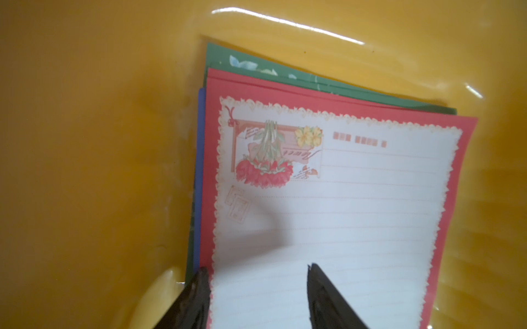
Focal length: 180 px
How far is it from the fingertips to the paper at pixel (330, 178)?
about 0.062 meters
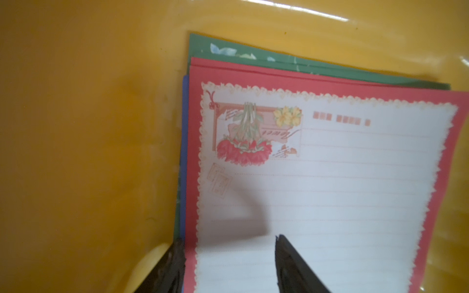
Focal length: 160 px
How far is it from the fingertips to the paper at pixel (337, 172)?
about 0.077 meters
